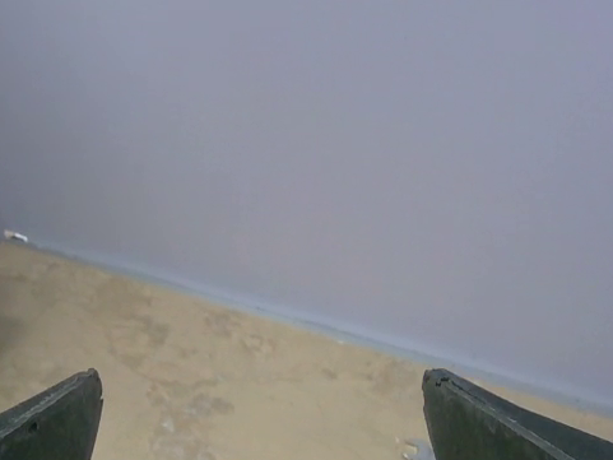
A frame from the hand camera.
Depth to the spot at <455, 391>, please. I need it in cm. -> The range from the camera to the spot at <455, 391> is 12.1cm.
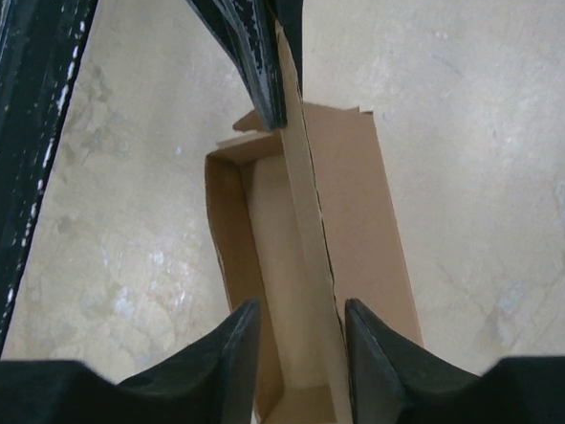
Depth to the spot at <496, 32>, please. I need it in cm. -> The range from the camera to the spot at <496, 32> is 28.4cm.
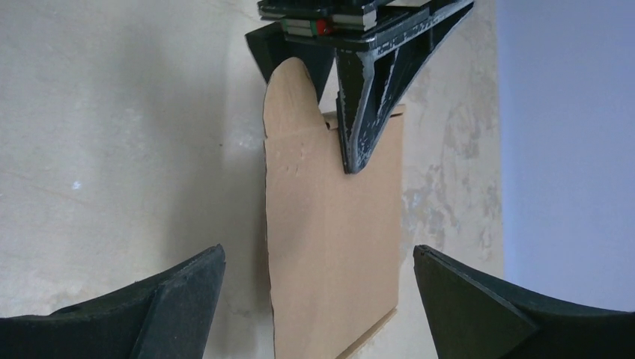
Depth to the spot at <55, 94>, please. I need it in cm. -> The range from the camera to the spot at <55, 94> is 22.3cm.
